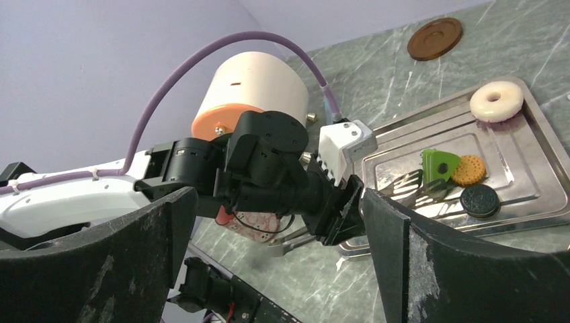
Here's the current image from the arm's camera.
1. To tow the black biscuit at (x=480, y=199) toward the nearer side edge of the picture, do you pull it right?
yes
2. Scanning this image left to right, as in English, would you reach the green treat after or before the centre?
after
